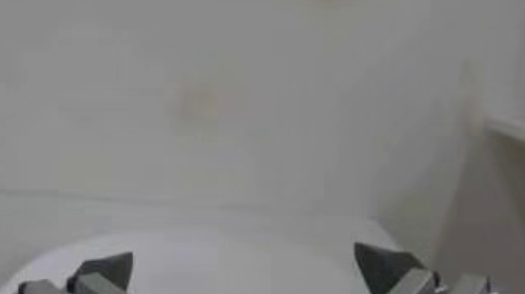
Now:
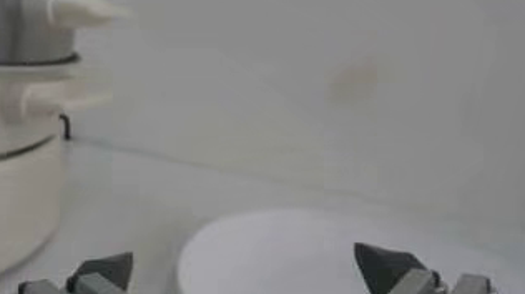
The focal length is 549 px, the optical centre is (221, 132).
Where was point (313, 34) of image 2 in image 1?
[153, 61]
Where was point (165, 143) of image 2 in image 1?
[25, 178]
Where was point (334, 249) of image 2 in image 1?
[169, 264]
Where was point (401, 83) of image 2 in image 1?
[239, 100]
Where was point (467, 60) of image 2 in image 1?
[294, 73]
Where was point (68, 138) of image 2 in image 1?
out of view
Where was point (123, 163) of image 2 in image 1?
out of view
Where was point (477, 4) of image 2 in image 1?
[297, 22]
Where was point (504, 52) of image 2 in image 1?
[325, 63]
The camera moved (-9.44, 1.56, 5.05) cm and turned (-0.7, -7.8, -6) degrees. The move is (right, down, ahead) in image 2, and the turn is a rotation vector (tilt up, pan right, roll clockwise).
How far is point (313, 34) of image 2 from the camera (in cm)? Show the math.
Match in image 1: (153, 61)
Lens distortion: small
Without the rotation = (153, 61) rotated by (0.7, 7.8, 6) degrees = (236, 52)
Shift in x = 236 - 313 = -77 px
Pixels from centre = 236 - 221 = 15 px
Depth = (focal length × move right - pixels from centre × move ahead) / shift = (549 × (-9.44) - 15 × 5.05) / (-77) = (-5182.56 - 75.75) / (-77) = -5258.31 / (-77) = 68.3 cm
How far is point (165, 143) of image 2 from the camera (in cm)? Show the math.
Match in image 1: (25, 178)
Lens distortion: small
Without the rotation = (25, 178) rotated by (0.7, 7.8, 6) degrees = (103, 154)
Shift in x = 103 - 165 = -62 px
Pixels from centre = 103 - 221 = -118 px
Depth = (focal length × move right - pixels from centre × move ahead) / shift = (549 × (-9.44) - (-118) × 5.05) / (-62) = (-5182.56 - (-595.9)) / (-62) = -4586.66 / (-62) = 74.0 cm
